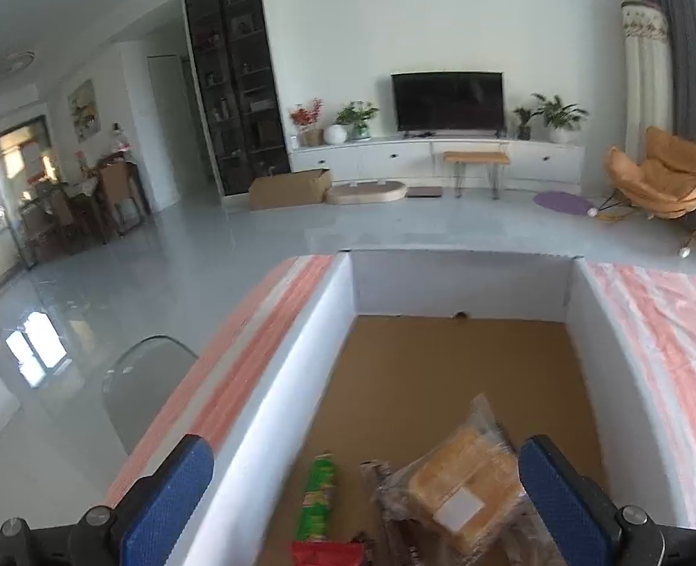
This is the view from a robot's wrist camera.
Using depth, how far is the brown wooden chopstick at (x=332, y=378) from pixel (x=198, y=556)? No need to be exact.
I don't see any brown wooden chopstick in this image.
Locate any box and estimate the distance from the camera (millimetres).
(x=264, y=446), 243 millimetres
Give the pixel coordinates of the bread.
(x=468, y=493)
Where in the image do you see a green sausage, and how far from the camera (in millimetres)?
(x=318, y=496), 253 millimetres
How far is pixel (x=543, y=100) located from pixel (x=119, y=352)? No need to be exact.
3326 millimetres
